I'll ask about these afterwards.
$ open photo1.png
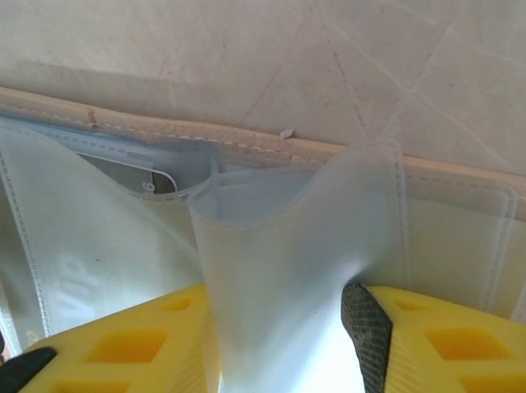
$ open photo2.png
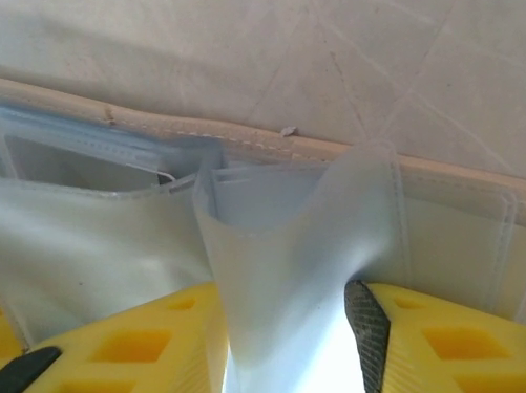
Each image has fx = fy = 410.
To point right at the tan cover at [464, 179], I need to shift 30 millimetres to the right and 35 millimetres up.
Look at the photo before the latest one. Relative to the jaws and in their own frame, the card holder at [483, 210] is 35 millimetres to the right, 28 millimetres up and 5 millimetres back.
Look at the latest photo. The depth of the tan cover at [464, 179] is 73 millimetres.
